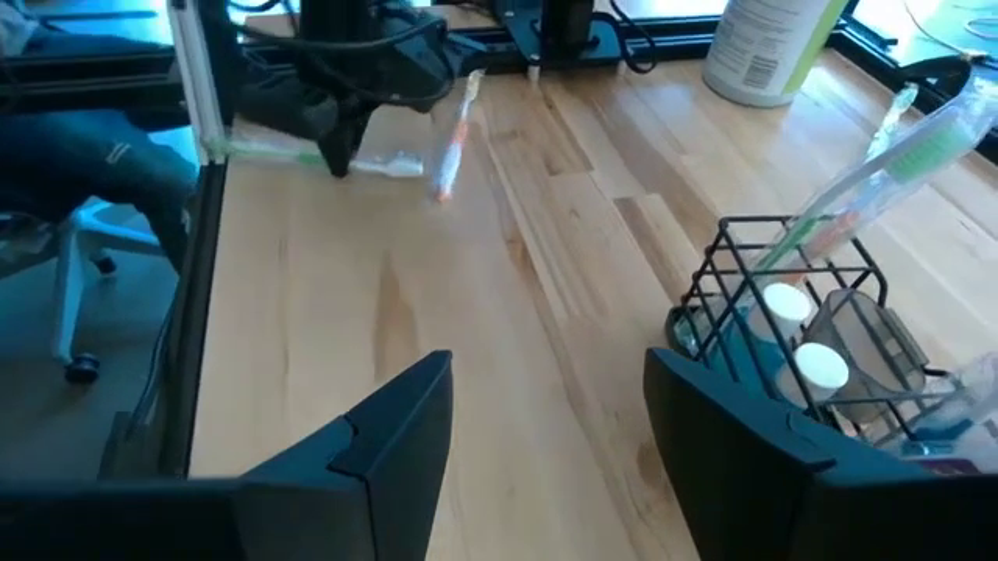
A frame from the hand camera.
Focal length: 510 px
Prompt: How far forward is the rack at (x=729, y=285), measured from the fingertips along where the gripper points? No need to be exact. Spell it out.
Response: one hundred fifty-six millimetres

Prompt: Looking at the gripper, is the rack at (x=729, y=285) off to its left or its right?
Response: right

